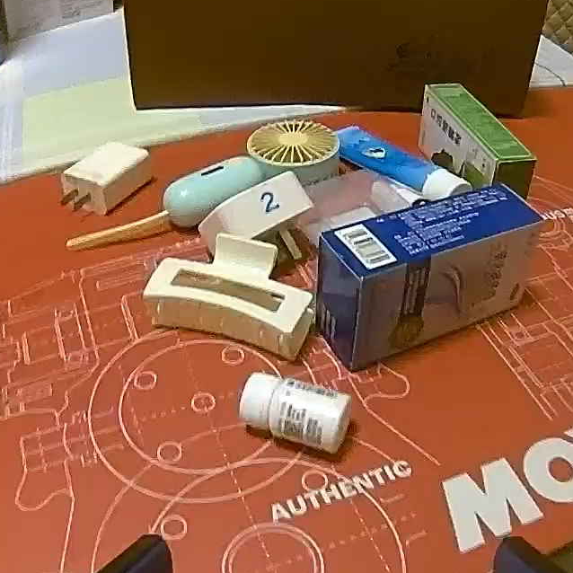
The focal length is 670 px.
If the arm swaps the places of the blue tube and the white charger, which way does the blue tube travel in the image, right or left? left
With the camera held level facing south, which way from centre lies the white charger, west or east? east
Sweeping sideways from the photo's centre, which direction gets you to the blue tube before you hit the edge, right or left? right
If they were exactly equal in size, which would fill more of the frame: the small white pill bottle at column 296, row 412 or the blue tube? the small white pill bottle
